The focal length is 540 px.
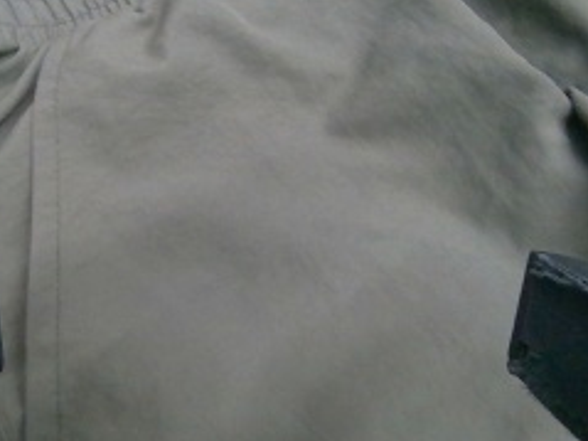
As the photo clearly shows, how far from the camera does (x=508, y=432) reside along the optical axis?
145mm

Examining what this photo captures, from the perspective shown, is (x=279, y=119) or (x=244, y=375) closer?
(x=244, y=375)

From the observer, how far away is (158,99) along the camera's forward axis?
0.164 meters

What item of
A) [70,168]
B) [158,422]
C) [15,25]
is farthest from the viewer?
[15,25]

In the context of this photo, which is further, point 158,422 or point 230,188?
point 230,188

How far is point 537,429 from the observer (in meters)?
0.148

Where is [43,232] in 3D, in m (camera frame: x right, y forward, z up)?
(-0.071, 0.142, -0.003)

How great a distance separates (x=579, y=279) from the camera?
0.275 ft

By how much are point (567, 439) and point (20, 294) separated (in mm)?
148

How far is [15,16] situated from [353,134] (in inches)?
5.03

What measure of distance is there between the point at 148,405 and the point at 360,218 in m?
0.087

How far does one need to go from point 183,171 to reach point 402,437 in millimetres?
98

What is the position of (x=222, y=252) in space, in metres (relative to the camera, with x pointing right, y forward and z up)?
(-0.021, 0.156, -0.009)

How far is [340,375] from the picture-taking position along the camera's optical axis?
14.3 centimetres

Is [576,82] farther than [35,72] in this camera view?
Yes

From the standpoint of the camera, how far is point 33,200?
14.3cm

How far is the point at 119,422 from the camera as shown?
0.123 metres

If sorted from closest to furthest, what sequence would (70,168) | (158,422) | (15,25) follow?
(158,422)
(70,168)
(15,25)

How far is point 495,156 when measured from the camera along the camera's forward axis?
17.7 cm

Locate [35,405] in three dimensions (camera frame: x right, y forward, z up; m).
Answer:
(-0.062, 0.120, -0.045)

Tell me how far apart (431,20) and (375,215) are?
0.216 ft

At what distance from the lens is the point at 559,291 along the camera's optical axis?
8.6cm

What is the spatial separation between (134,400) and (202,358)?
20 mm
